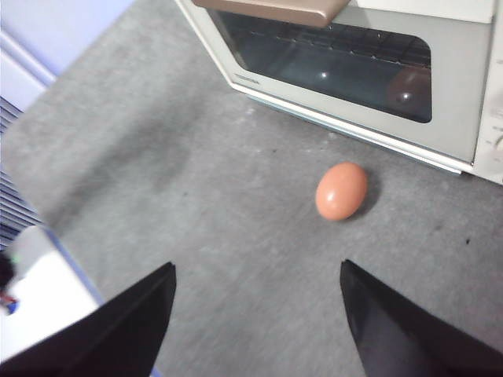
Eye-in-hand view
<question>Is it correct to say that the handle at (317, 13) sits farther from the camera than the egg at (341, 190)?</question>
<answer>no</answer>
<question>In an upside-down mirrored copy of this picture, flipped only top to bottom, which half holds the egg at (341, 190): right or left?</question>
<answer>right</answer>
